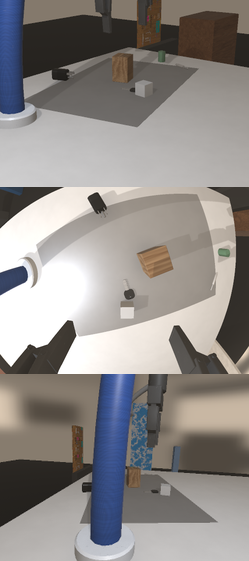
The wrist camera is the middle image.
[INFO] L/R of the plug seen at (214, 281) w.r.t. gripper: Right
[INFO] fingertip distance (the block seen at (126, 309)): 0.13 meters
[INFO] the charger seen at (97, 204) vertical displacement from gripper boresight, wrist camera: Up 0.17 meters
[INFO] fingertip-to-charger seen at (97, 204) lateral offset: Left 0.05 meters
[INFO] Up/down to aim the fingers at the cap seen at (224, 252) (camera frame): Up
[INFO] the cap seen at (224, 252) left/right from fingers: Right 0.25 meters
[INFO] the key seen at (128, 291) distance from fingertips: 0.14 meters
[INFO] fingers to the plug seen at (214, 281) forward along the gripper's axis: 0.15 meters
